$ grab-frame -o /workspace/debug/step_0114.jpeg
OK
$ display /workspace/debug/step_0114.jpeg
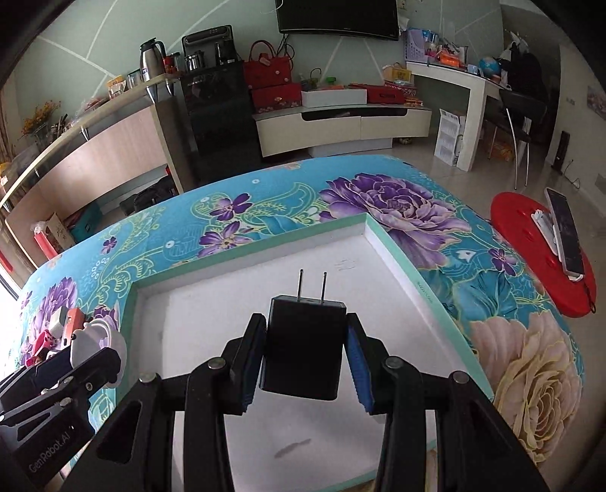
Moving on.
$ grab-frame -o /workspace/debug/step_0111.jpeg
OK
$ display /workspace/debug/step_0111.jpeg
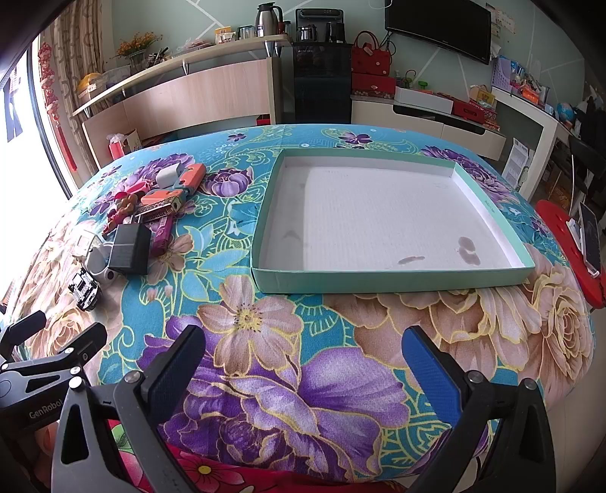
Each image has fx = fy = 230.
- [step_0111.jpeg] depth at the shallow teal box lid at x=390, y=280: 171 millimetres
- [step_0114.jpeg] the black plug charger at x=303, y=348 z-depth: 107 millimetres
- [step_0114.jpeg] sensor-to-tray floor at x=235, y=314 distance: 217 millimetres
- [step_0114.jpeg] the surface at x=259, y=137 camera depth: 1156 millimetres
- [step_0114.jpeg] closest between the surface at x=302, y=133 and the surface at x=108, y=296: the surface at x=108, y=296
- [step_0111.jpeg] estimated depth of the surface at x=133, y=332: 165 millimetres
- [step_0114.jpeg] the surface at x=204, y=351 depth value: 191 millimetres
